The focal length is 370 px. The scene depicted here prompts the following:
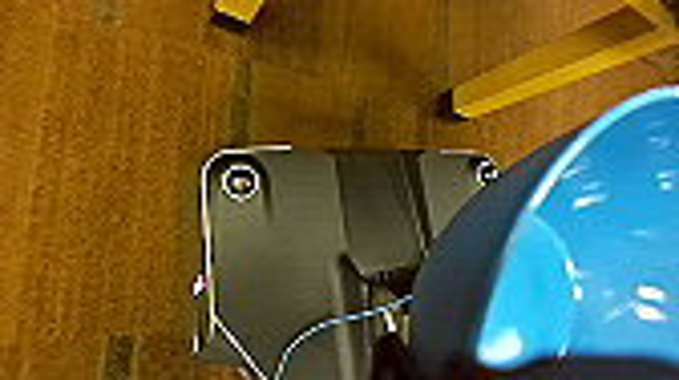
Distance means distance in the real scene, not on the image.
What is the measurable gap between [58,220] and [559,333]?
0.827 m

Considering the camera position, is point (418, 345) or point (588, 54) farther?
point (588, 54)

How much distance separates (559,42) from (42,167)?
1.088 m

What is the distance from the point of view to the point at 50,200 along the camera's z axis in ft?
2.283

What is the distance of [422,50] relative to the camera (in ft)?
3.800

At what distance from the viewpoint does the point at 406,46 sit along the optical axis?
1130 mm

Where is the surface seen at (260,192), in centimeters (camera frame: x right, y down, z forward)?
(-12.5, 0.3, 58.3)

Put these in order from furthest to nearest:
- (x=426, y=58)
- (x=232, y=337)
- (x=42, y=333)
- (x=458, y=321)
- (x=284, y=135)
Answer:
1. (x=426, y=58)
2. (x=284, y=135)
3. (x=42, y=333)
4. (x=232, y=337)
5. (x=458, y=321)

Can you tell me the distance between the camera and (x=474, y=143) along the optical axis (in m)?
1.242

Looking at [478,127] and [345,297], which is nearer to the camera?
[345,297]

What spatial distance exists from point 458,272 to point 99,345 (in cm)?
82.1

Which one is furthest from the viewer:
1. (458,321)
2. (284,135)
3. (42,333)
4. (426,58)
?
(426,58)

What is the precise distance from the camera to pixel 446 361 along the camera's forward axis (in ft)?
0.371

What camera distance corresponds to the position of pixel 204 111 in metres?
0.833

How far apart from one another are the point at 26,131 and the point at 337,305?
0.666 m

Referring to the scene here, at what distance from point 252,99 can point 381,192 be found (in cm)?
40.0

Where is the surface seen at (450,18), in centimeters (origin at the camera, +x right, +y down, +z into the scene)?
(37.3, -57.7, 122.8)

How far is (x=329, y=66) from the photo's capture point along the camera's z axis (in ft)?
3.270

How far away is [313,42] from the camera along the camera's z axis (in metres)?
0.979

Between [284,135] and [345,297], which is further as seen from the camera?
[284,135]

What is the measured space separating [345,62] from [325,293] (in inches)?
27.17

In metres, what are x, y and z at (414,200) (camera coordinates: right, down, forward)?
(0.161, 0.021, 0.789)

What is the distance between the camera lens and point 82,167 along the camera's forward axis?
723mm
